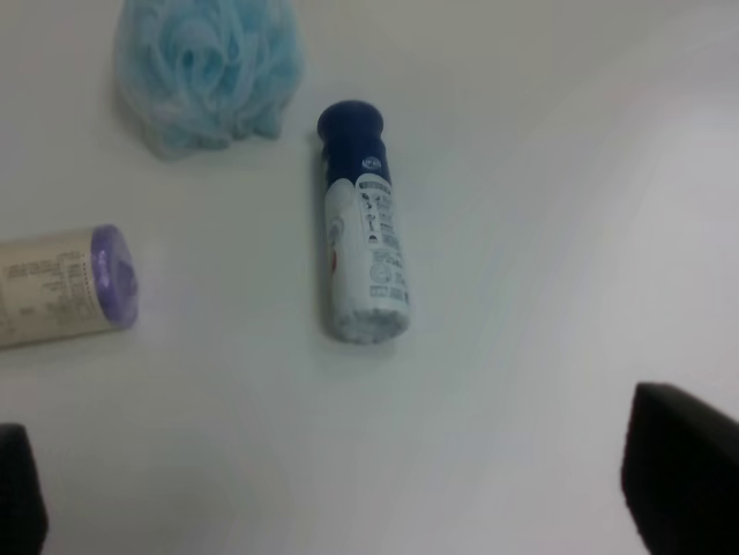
### Does a 6 centimeters opening suffice to grasp the bottle at (371, 305) across its width?
yep

